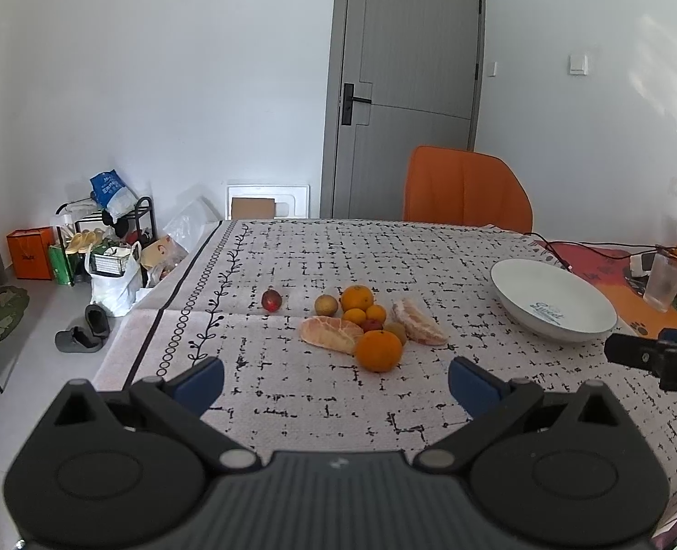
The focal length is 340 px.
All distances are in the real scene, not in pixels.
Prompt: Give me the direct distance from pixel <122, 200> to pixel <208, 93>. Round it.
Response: In the real scene, pixel <122, 200> and pixel <208, 93> are separated by 0.8 m, point to point.

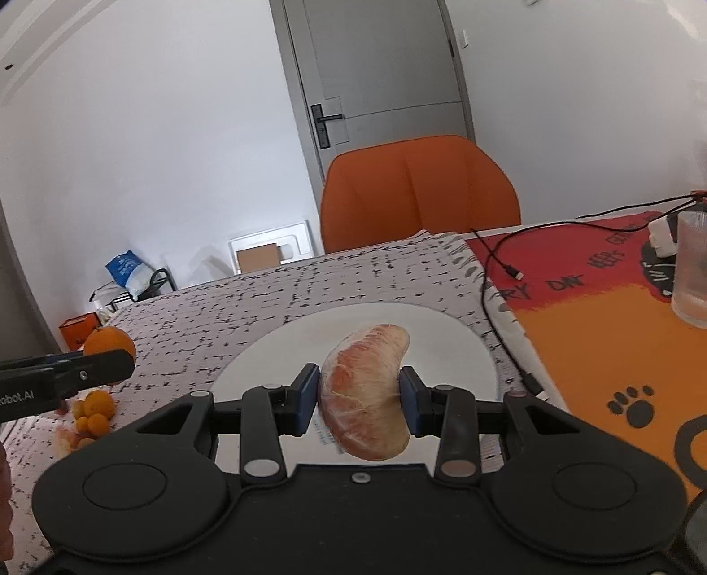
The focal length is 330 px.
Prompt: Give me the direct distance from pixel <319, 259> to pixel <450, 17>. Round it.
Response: In the real scene, pixel <319, 259> and pixel <450, 17> are separated by 1.6 m, point to point.

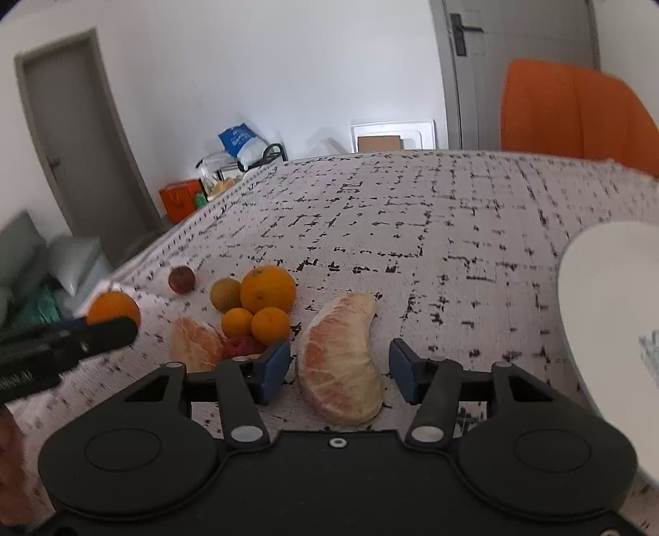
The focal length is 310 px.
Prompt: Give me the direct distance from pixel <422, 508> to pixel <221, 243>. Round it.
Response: In the real scene, pixel <422, 508> and pixel <221, 243> are separated by 0.3 m, point to point.

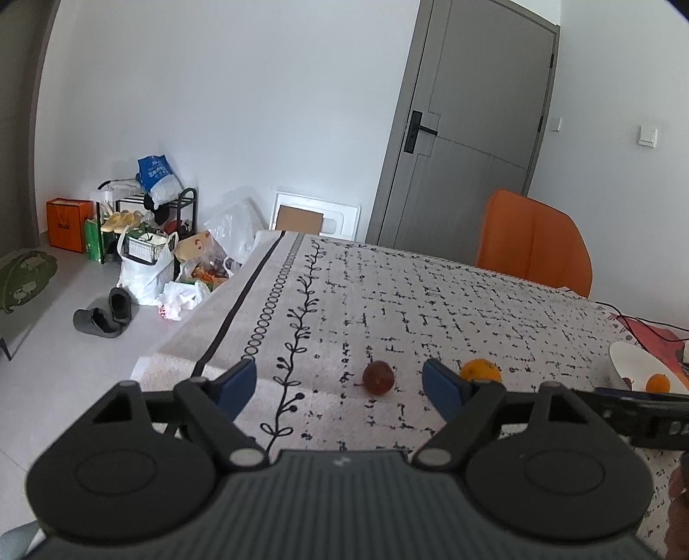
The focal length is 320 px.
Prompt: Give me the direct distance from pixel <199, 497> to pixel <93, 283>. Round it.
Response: In the real scene, pixel <199, 497> and pixel <93, 283> are separated by 2.0 m, point to point.

